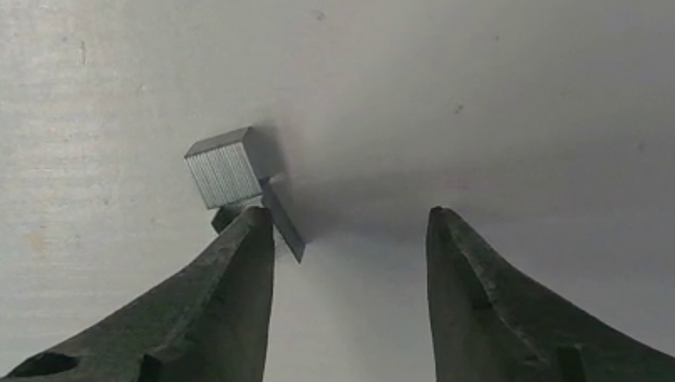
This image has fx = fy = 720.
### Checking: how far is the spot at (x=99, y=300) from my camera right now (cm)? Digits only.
17.3

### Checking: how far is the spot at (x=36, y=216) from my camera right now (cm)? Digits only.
16.4

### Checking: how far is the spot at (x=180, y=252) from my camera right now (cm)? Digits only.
16.4

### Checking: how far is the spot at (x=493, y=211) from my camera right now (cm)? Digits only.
15.1

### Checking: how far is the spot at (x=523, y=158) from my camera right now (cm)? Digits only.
14.5

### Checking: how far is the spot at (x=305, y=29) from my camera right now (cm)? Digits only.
13.8

